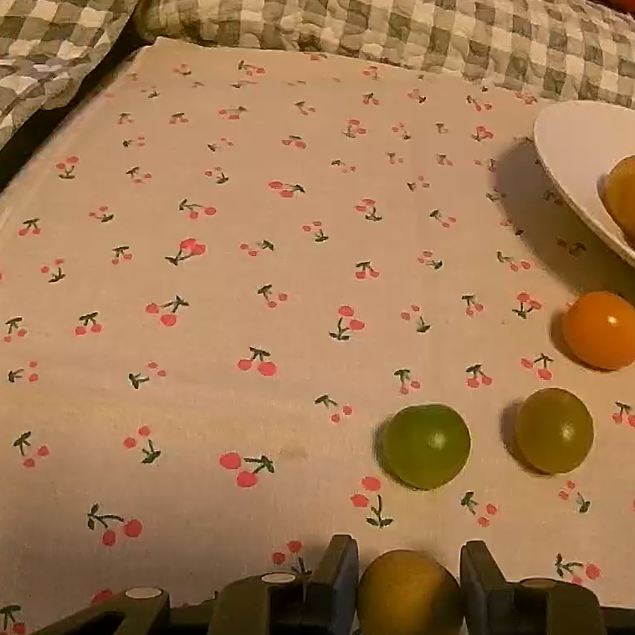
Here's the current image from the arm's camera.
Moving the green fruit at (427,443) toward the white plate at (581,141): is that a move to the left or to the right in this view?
right
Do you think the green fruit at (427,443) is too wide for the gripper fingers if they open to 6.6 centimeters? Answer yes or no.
No.
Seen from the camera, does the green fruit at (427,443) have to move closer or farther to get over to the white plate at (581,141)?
farther
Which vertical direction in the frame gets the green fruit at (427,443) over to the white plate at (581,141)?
up
